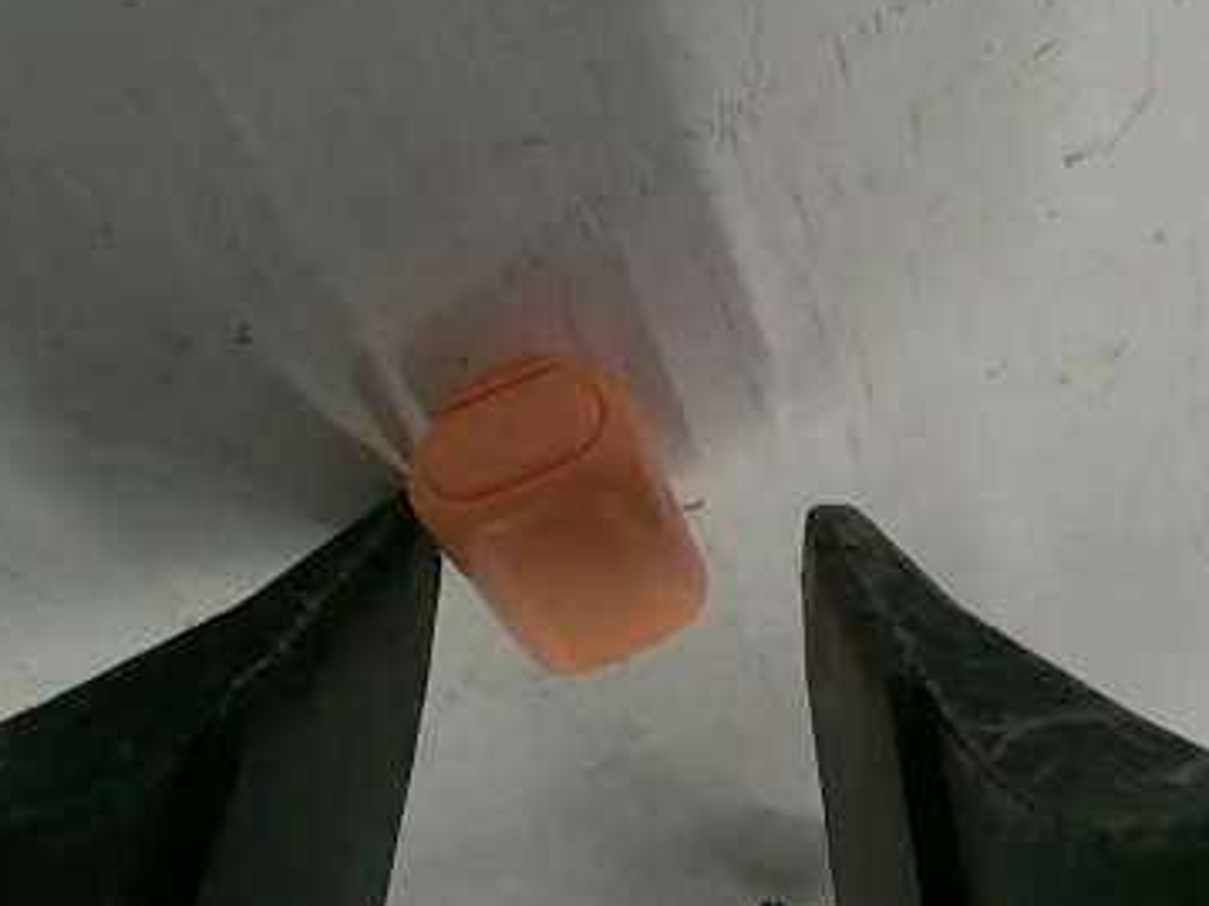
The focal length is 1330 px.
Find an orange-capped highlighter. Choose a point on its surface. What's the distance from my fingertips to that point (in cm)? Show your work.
Where the fingertips would meet: at (610, 519), depth: about 14.9 cm
Orange-capped highlighter: at (537, 483), depth: about 12.4 cm
Forward = object depth - fingertip depth = 12.4 - 14.9 = -2.5 cm
Right of the fingertips: about -0.6 cm
Down from the fingertips: about -0.6 cm
Distance = sqrt(forward^2 + right^2 + down^2) = sqrt((-2.5)^2 + (-0.6)^2 + (-0.6)^2) = 2.6 cm
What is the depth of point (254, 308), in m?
0.119
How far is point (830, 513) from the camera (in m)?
0.132
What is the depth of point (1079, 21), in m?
0.128
